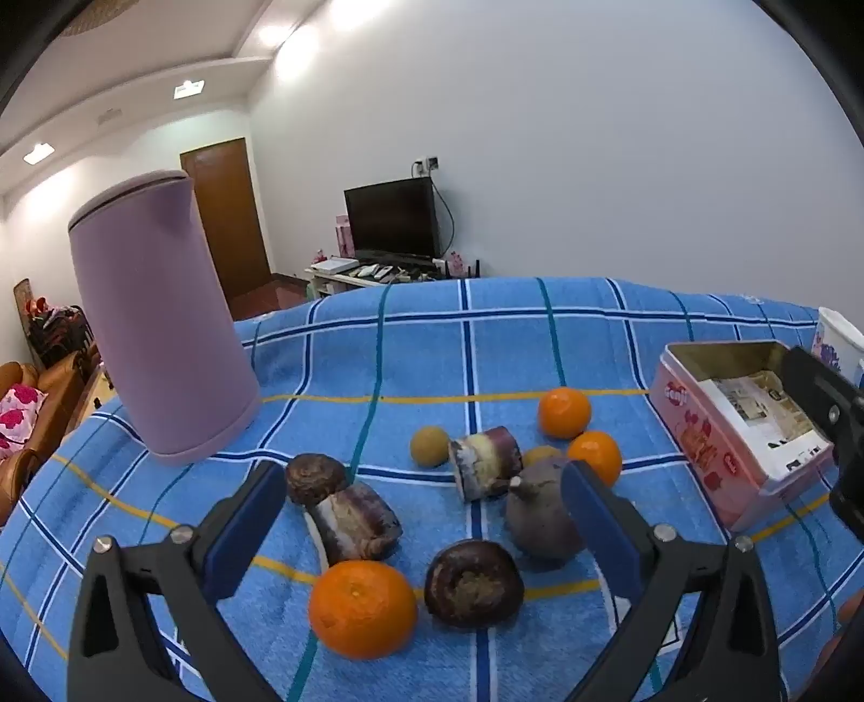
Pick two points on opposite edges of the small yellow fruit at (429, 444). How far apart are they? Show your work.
Actual size ≈ 2.6 cm
Endpoints: (429, 426), (429, 467)
Size in the image = 467 − 426 = 41 px
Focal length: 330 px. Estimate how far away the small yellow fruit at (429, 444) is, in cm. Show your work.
Distance from the camera = focal length × actual size / size in the image = 330 × 2.6 / 41 = 20.9 cm
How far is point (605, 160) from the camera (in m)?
0.935
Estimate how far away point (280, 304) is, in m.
3.176
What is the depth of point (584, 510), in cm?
8.4
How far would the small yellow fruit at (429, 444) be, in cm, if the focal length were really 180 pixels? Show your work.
Distance from the camera = focal length × actual size / size in the image = 180 × 2.6 / 41 = 11.4 cm
